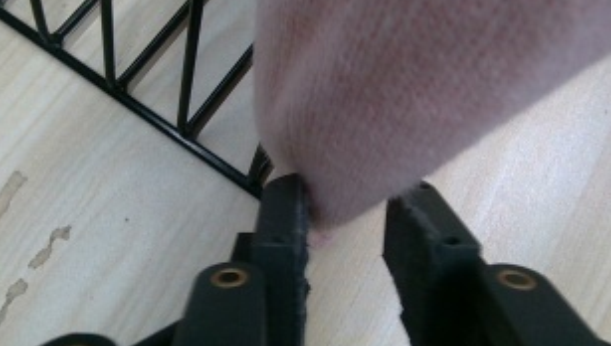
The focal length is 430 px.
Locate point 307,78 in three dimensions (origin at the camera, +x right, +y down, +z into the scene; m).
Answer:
(0.000, -0.016, 0.072)

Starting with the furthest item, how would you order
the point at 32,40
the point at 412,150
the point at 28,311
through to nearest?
the point at 32,40
the point at 28,311
the point at 412,150

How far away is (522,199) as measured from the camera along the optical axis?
6.52 inches

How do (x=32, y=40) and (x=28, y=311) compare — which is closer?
(x=28, y=311)

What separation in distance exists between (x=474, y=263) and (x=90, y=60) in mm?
161

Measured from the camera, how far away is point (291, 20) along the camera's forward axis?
0.071 m

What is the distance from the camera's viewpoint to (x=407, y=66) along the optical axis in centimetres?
6.6

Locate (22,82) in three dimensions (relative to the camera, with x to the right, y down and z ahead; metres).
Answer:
(-0.109, -0.035, 0.167)

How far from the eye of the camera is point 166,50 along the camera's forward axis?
0.173 m

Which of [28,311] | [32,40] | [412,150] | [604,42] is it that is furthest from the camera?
[32,40]

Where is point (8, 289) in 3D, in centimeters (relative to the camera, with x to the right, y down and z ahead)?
(-10.4, 4.1, 15.0)

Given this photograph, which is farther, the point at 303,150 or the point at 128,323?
the point at 128,323

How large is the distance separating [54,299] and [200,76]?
9.7 cm

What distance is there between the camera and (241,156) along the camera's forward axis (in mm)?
164

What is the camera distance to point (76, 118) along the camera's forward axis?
0.165 meters

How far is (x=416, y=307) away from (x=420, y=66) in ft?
0.148

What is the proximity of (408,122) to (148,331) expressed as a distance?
12.3 centimetres

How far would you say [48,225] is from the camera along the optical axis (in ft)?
0.509

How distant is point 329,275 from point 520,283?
9.4 cm

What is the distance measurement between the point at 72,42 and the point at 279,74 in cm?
13.0

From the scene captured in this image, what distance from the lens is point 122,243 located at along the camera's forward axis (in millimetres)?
155

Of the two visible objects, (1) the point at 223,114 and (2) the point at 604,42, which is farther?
(1) the point at 223,114

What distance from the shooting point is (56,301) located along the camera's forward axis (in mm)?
150
